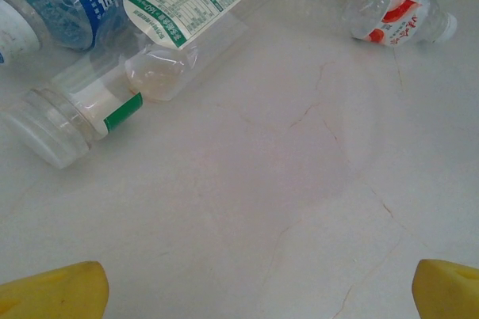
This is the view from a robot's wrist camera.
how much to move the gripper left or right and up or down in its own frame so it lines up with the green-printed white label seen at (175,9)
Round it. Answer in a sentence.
You'd move 5cm left and 7cm up.

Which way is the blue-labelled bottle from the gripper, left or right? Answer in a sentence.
It's left for the blue-labelled bottle.

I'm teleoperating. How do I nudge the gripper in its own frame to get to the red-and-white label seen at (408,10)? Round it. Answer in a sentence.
Shift 15cm right, 7cm up and 26cm forward.

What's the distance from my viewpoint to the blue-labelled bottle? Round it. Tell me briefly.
Somewhere near 18cm.

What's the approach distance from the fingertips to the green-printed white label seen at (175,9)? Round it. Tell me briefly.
About 13cm along the axis.

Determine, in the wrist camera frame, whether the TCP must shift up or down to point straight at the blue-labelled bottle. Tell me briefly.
Up, in the image.

